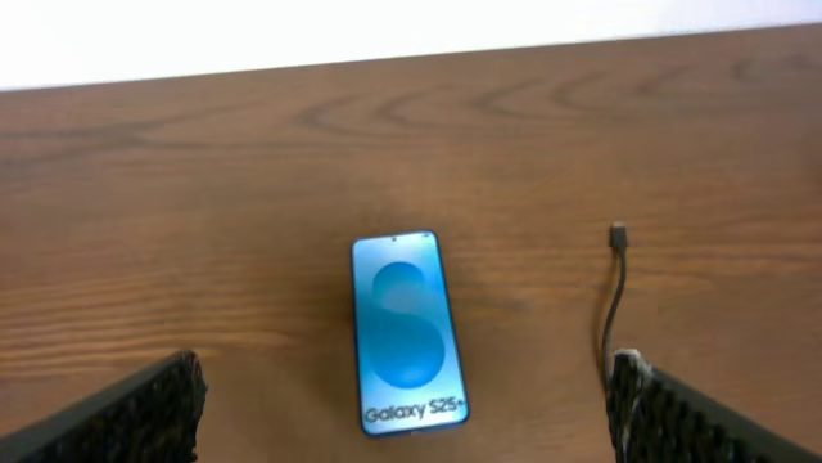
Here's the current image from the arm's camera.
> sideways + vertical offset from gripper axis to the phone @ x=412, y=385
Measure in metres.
0.001 to the left, 0.154 down
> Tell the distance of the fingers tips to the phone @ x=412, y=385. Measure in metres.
0.212
